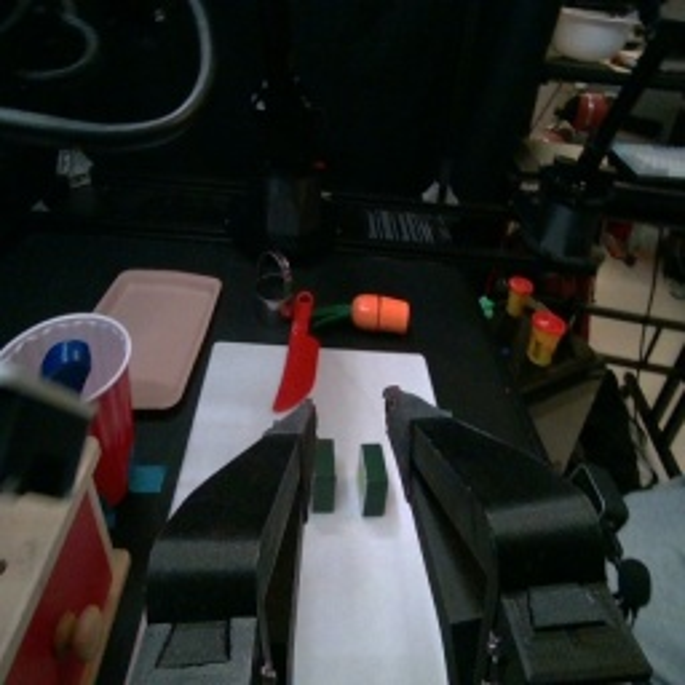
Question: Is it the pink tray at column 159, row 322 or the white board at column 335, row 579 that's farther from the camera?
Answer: The pink tray

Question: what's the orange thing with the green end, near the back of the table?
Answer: a toy carrot

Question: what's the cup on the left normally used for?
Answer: It's normally used for holding drinks.

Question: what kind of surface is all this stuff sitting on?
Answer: It's on a black tabletop.

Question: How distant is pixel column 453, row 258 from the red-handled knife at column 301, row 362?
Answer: 37.1 cm

